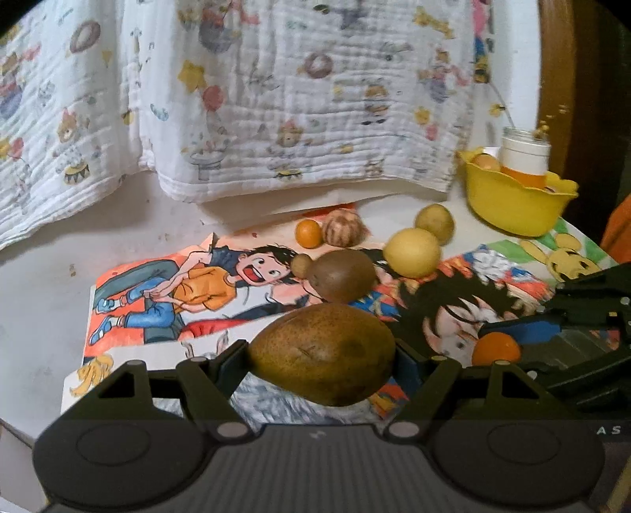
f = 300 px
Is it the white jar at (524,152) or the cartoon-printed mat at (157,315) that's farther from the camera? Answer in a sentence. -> The white jar sits farther back.
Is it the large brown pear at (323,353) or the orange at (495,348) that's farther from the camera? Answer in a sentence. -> The orange sits farther back.
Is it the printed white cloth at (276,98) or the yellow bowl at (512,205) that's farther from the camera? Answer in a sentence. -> The yellow bowl sits farther back.
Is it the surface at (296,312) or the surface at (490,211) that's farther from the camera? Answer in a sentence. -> The surface at (490,211) sits farther back.
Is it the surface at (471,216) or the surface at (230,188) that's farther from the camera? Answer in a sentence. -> The surface at (471,216) sits farther back.
